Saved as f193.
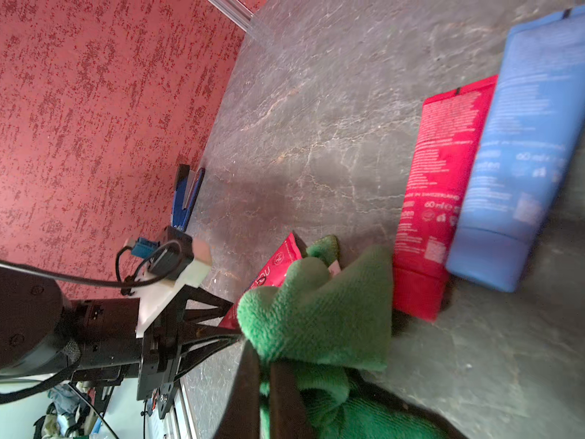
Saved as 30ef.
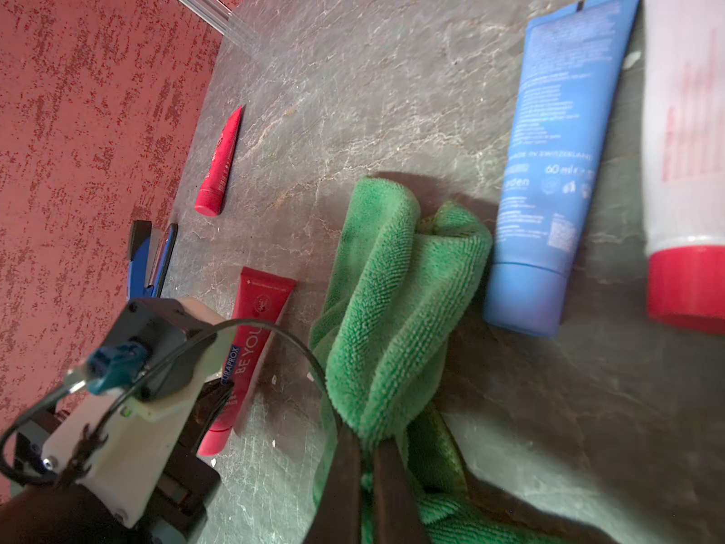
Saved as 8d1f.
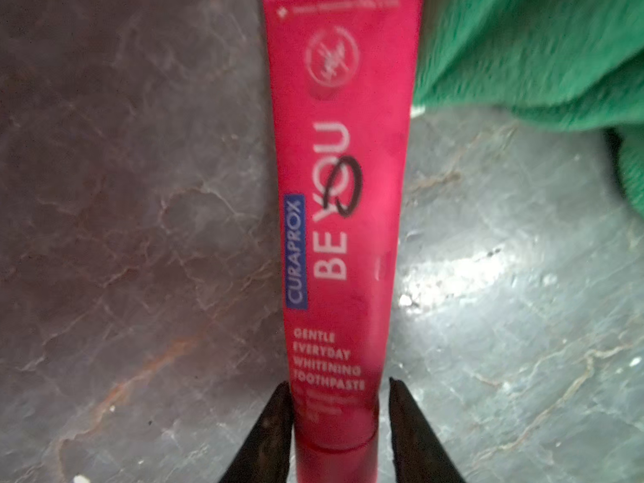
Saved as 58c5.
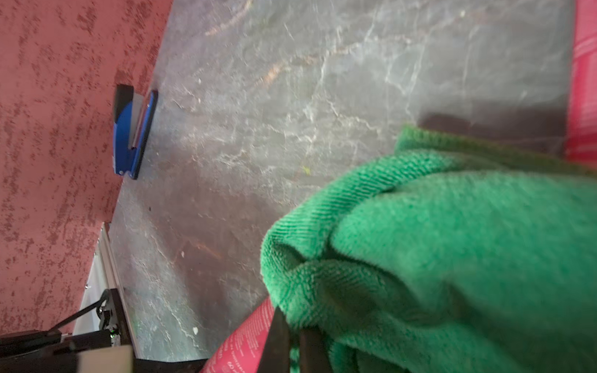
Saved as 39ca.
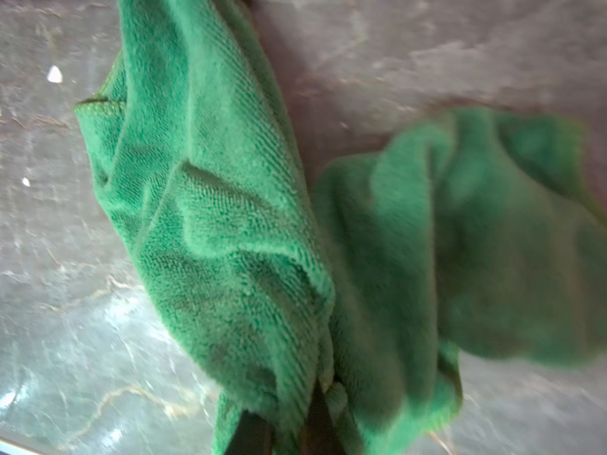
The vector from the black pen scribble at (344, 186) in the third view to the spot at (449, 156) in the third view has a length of 4.2 centimetres.
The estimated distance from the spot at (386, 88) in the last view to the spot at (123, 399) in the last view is 22.8 centimetres.
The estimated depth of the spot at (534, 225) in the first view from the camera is 13.0 centimetres.
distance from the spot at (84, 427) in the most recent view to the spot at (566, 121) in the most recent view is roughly 31.0 centimetres
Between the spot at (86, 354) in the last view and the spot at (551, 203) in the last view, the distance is 26.0 centimetres.
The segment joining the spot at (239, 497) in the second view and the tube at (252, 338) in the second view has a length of 12.6 centimetres.
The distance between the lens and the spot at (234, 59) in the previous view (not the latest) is 27.7 centimetres.
